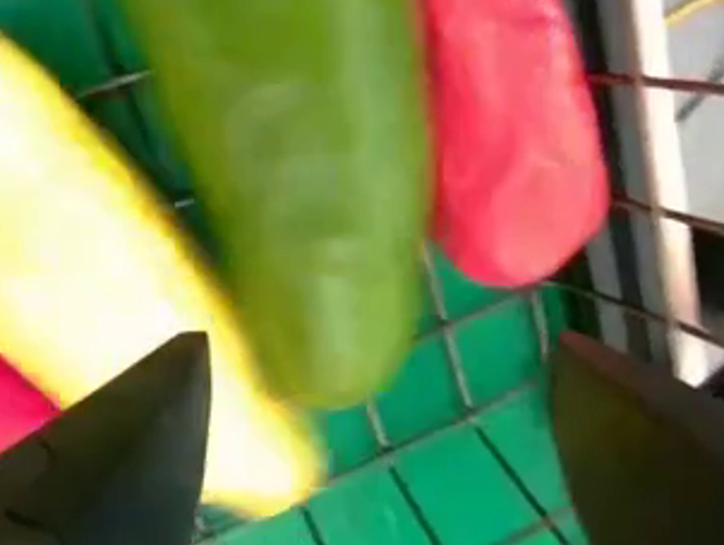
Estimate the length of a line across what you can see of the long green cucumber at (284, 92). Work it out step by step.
Actual span ≈ 4.6 cm
Edge pixels: (164, 122), (420, 60)
Apparent span = √((420 - 164)² + (122 - 60)²) = 263 px
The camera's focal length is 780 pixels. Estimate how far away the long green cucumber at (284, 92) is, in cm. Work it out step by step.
Distance = focal length · actual span / apparent span = 780 · 4.6 / 263 = 13.6 cm
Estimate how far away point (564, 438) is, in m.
0.103
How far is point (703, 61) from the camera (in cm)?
20.5
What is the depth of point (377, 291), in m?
0.150
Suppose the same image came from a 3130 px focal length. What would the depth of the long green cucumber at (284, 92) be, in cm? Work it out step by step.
Distance = focal length · actual span / apparent span = 3130 · 4.6 / 263 = 54.7 cm
